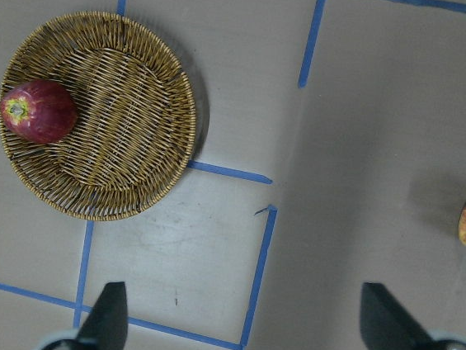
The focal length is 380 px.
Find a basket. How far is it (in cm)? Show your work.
Location: (125, 151)
Edge pixels: (97, 11), (97, 219)
Apparent size = 219 − 11 = 208 px
Physical size ≈ 24.8 cm
Distance = focal length × physical size / apparent size = 380 × 24.8 / 208 = 45.3 cm
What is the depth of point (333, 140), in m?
0.468
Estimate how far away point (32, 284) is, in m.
0.550
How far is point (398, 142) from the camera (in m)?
0.458
